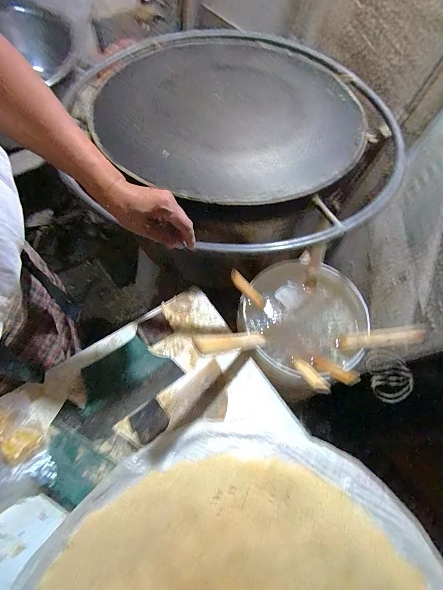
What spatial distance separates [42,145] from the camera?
0.365 m

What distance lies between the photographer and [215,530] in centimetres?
43.8

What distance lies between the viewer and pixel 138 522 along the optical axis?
0.439 metres

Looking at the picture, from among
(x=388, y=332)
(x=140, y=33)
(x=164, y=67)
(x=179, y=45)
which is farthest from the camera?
(x=140, y=33)

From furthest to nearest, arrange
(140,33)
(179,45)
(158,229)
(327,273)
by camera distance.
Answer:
(140,33) > (179,45) > (327,273) > (158,229)

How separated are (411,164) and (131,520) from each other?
1030 millimetres

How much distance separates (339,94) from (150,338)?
761 millimetres

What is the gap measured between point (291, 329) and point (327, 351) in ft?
0.307

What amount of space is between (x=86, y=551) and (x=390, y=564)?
0.450 metres

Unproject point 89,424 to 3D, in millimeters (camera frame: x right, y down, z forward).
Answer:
(-242, 238, 533)

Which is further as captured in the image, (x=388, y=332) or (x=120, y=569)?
(x=388, y=332)

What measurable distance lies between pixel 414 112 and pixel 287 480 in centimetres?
95.7

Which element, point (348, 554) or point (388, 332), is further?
point (388, 332)

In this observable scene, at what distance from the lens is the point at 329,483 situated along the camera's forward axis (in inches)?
18.87

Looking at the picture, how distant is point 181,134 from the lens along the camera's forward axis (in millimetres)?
635

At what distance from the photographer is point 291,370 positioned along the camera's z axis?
588 millimetres

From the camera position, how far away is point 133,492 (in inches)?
18.16

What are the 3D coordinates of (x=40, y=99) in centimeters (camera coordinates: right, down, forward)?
(-21.6, -23.3, 34.6)

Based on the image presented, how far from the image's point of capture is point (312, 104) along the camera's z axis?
729mm

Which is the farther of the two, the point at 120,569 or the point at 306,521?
the point at 306,521

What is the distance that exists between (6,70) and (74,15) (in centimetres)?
106.5

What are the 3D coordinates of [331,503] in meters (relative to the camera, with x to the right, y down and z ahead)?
(0.176, 0.335, 0.466)

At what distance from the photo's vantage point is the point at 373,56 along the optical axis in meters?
0.841
